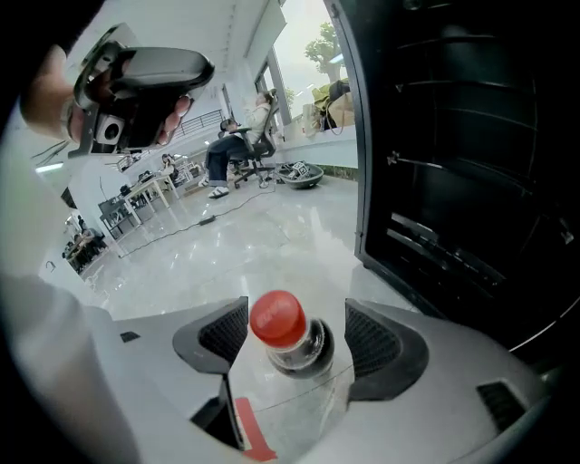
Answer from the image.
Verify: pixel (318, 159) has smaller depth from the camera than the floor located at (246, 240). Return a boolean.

false

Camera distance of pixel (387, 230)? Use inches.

approx. 10 in

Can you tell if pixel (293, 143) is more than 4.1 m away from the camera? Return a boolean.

false

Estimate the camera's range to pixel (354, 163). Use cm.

approx. 87 cm

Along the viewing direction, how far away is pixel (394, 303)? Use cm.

approx. 23 cm

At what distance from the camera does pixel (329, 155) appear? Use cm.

approx. 111 cm

